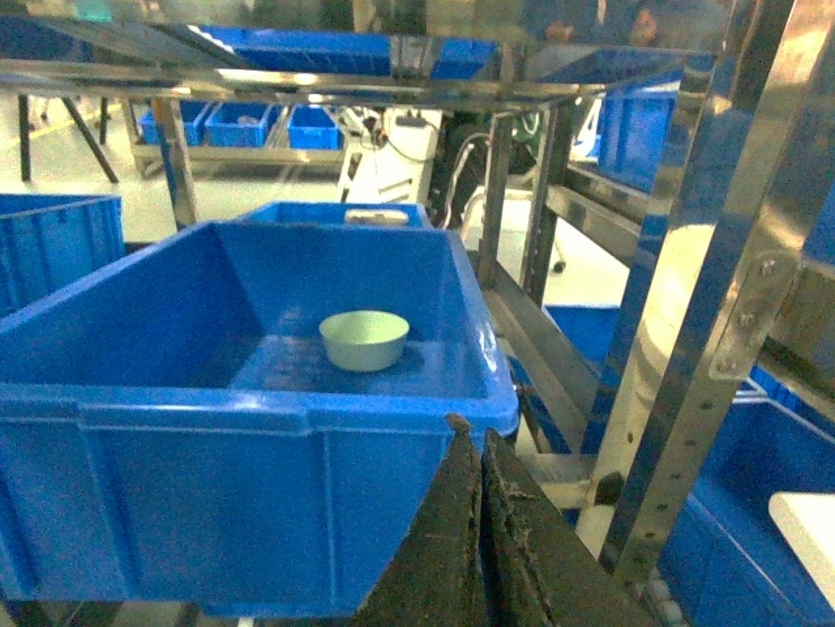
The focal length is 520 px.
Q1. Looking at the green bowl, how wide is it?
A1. 10.3 centimetres

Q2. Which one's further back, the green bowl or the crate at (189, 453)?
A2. The green bowl

